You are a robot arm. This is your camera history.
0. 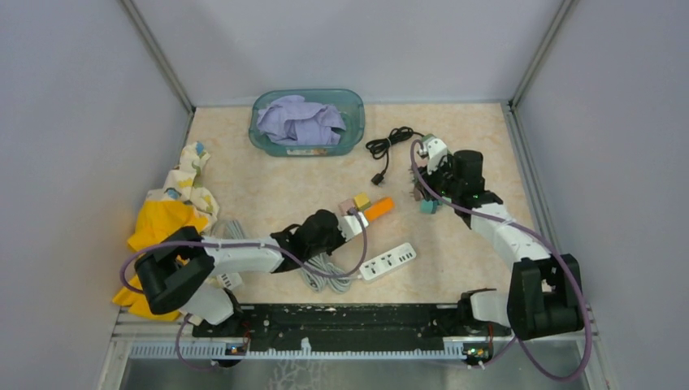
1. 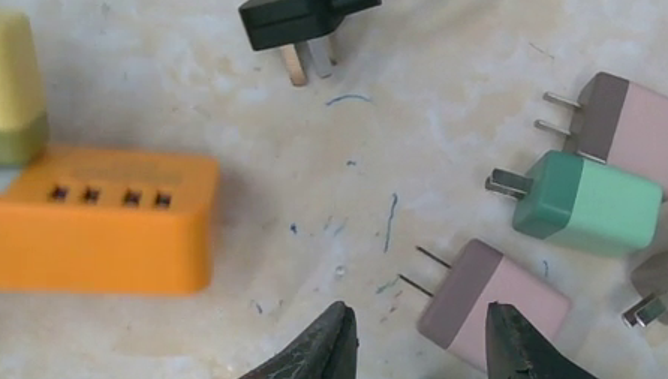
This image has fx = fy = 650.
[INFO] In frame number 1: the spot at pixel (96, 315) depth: 26.6 cm.
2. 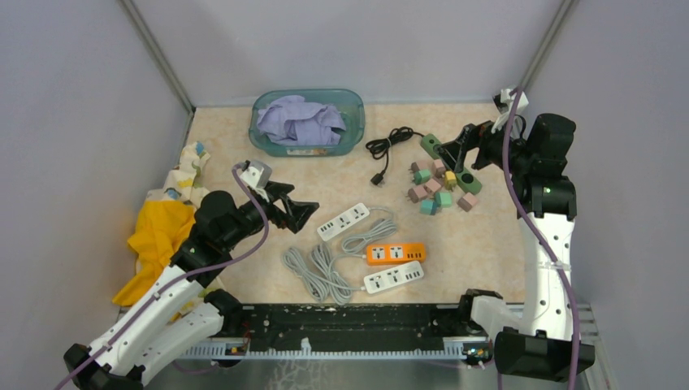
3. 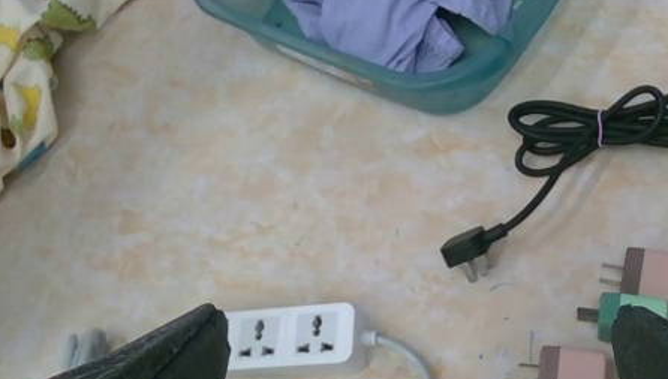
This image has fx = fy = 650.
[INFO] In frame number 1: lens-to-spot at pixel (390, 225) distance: 26.4 cm.
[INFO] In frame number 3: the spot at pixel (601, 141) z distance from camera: 50.2 cm.
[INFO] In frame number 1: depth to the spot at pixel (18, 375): 26.4 cm.
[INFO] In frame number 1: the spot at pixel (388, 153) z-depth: 27.1 cm.
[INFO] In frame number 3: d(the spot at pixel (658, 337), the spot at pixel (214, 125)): 62.6 cm.
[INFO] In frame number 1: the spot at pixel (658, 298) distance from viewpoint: 21.8 cm.
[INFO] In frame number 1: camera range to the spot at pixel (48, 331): 26.7 cm.
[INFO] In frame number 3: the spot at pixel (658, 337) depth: 11.0 cm.
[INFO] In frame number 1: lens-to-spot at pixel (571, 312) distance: 25.0 cm.
